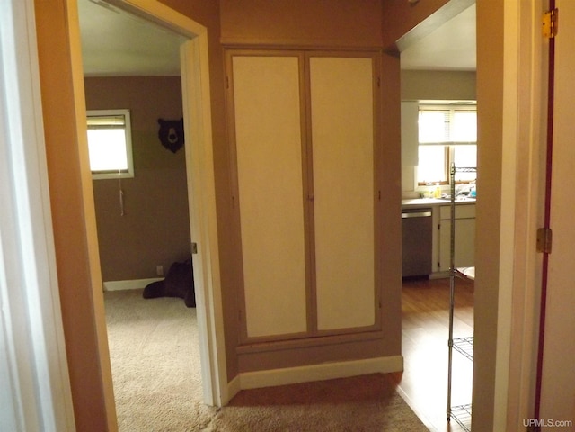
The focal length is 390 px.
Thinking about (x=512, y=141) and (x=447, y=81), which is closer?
(x=512, y=141)

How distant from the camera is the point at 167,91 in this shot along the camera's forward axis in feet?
15.0

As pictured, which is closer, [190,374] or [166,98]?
[190,374]

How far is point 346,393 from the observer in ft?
7.97

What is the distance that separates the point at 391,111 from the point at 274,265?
1.23 metres

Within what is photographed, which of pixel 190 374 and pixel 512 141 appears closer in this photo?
pixel 512 141

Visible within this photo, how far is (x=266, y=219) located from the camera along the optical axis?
2453 mm

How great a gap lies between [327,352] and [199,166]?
57.5 inches

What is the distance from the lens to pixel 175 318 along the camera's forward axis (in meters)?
3.79

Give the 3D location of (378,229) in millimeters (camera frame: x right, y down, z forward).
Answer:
(597, 85, 2578)

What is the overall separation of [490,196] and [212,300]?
152 centimetres

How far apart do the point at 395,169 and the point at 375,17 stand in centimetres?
94

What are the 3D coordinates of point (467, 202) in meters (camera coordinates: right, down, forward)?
(2.13, -0.15, 4.65)

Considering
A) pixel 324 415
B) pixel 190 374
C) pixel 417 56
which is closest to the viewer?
pixel 324 415

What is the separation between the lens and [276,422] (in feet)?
7.11

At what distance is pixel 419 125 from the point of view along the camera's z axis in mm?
5039

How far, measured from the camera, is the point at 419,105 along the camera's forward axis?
4973 millimetres

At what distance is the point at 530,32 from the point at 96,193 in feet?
14.8

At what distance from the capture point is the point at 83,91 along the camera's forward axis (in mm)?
1299

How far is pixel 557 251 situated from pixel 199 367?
91.5 inches

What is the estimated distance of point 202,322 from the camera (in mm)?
2295

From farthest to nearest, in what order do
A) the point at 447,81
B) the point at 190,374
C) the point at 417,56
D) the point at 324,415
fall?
the point at 447,81
the point at 417,56
the point at 190,374
the point at 324,415

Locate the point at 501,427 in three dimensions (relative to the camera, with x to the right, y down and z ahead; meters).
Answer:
(0.83, 0.82, 1.52)
